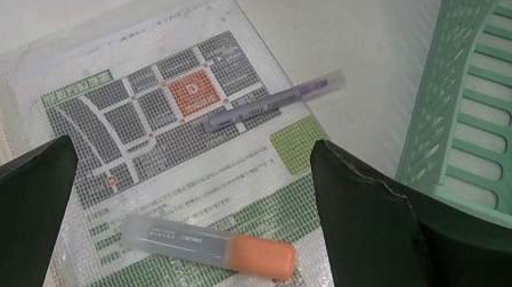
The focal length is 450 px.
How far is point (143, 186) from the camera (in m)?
0.335
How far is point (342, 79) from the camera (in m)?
0.364
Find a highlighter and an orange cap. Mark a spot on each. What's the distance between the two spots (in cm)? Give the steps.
Highlighter: at (204, 245), depth: about 29.9 cm
Orange cap: at (250, 254), depth: about 29.3 cm
Offset in the image plane: about 3.0 cm
Depth offset = 29.9 - 29.3 = 0.6 cm
Total distance = sqrt(offset in the image plane^2 + depth offset^2) = sqrt(3.0^2 + 0.6^2) = 3.1 cm
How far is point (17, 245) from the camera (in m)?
0.108
